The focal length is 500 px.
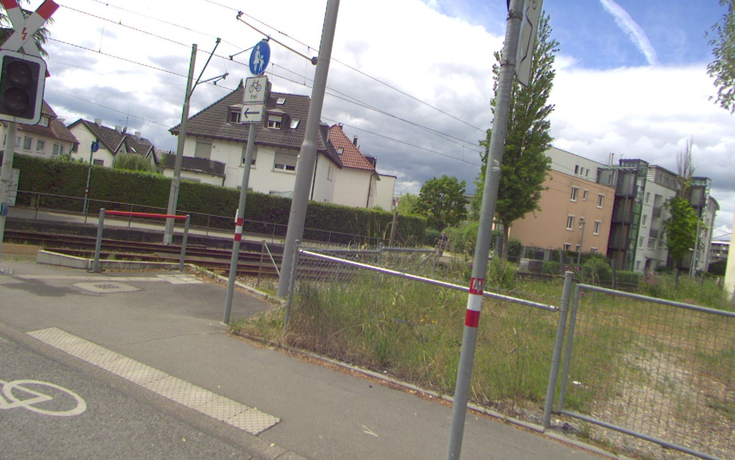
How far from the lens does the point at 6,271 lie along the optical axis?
24.8ft

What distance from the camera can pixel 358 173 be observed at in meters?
51.9

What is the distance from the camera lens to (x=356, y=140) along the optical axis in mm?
58584

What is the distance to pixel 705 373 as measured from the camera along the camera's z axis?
6.73 meters

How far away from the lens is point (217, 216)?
2358 cm

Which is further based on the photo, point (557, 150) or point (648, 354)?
point (557, 150)

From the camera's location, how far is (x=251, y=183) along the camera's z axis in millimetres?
37070

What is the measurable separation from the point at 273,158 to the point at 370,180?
654 inches

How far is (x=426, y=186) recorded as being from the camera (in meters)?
66.3

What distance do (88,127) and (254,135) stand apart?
38.5 metres

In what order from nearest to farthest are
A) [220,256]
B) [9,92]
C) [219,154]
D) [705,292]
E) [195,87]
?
[9,92]
[220,256]
[195,87]
[705,292]
[219,154]

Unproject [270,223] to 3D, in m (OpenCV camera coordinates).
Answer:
(-4.31, -0.26, 21.62)

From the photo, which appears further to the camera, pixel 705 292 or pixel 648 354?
pixel 705 292

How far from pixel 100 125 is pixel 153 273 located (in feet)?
221

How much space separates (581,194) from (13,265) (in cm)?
4975

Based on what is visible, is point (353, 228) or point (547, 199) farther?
point (547, 199)

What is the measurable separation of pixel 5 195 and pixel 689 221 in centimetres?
7050

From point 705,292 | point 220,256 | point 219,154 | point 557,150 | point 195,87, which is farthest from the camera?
point 557,150

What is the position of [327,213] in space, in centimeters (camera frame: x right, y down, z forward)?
(-225, -89, 2758)

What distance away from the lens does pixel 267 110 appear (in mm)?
5863

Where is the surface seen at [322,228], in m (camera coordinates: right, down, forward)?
(-2.52, -0.08, 27.48)

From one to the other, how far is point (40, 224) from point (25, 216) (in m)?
1.30

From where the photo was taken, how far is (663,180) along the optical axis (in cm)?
6700
